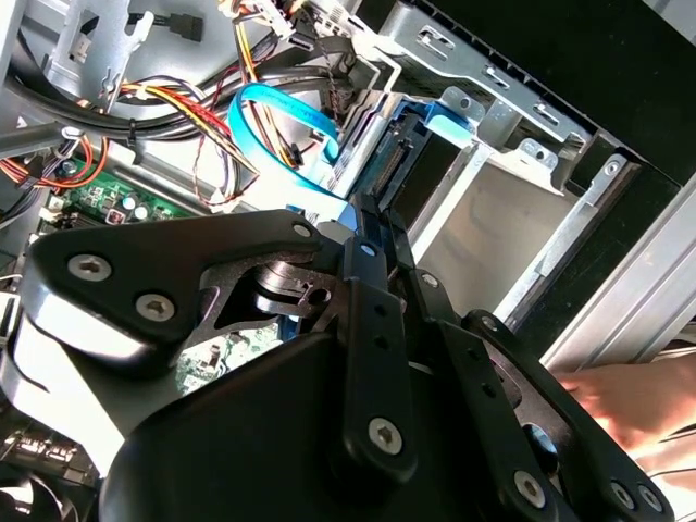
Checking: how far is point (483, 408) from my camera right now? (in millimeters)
79 mm
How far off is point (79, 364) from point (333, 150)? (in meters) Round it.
0.16 m
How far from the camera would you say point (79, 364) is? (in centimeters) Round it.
7 cm
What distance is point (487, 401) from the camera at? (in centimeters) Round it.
8 cm
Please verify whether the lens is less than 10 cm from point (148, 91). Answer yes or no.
No
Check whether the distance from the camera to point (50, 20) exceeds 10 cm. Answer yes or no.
Yes
